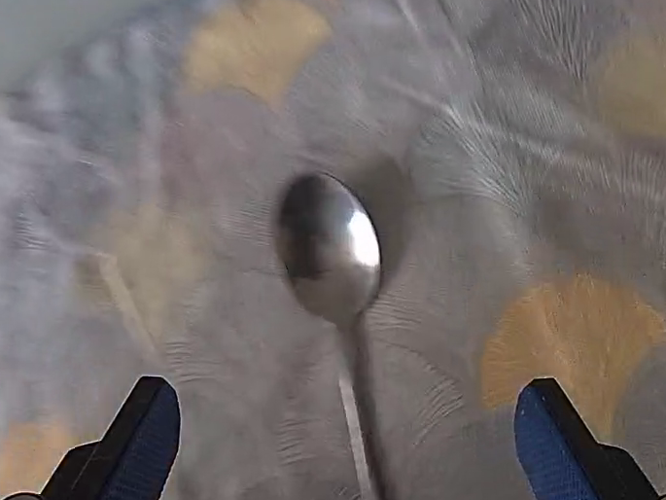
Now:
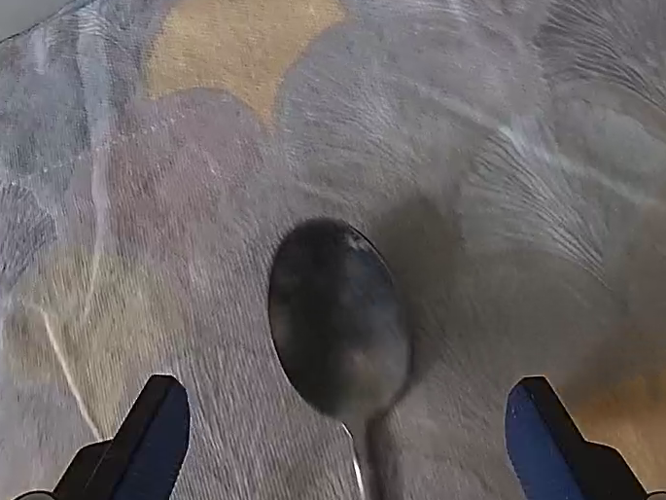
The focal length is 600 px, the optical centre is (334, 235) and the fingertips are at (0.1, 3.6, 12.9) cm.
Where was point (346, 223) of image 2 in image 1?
[332, 178]
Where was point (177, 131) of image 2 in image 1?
[209, 118]
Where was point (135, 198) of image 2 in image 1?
[179, 167]
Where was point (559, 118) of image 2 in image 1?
[487, 98]
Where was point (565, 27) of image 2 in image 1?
[493, 31]
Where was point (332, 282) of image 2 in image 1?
[323, 220]
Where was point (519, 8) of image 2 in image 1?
[459, 18]
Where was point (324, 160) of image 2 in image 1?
[316, 135]
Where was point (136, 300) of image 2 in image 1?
[179, 240]
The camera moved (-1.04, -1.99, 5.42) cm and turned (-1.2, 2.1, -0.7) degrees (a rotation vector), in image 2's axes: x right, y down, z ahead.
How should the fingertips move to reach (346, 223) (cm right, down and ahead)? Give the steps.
Match in image 1: (332, 178)
Lens distortion: small
Corrected for the turn = (332, 178) rotated by (1.2, -2.1, 0.7) degrees = (311, 165)
Disparity in y = 165 − 223 = -58 px
Pixels from centre = 165 − 235 = -70 px
Depth = (focal length × move down − pixels from centre × move ahead) / disparity = (600 × (-1.99) − (-70) × 5.42) / (-58) = (-1194 − (-379.4)) / (-58) = -814.6 / (-58) = 14.0 cm
Right of the camera = (x − centre x) × depth / focal length = (346 − 334) × 14.0 / 600 = 0.3 cm
Down from the camera = (y − centre y) × depth / focal length = (223 − 235) × 14.0 / 600 = -0.3 cm
Offset = (right, down, depth) − fingertips = (0.3, -0.3, 14.0) − (0.1, 3.6, 12.9) = (0.2, -3.9, 1.1) cm
Between the fingers? no
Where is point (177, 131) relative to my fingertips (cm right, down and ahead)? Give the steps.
Match in image 1: (209, 118)
Lens distortion: small
Corrected for the turn = (209, 118) rotated by (1.2, -2.1, 0.7) degrees = (187, 102)
Disparity in y = 102 − 131 = -29 px
Pixels from centre = 102 − 235 = -133 px
Depth = (focal length × move down − pixels from centre × move ahead) / disparity = (600 × (-1.99) − (-133) × 5.42) / (-29) = (-1194 − (-720.86)) / (-29) = -473.14 / (-29) = 16.3 cm
Right of the camera ≈ -4.4 cm
Down from the camera ≈ -2.9 cm
Offset = (right, down, depth) − fingertips = (-4.4, -2.9, 16.3) − (0.1, 3.6, 12.9) = (-4.5, -6.5, 3.4) cm
Between the fingers? no
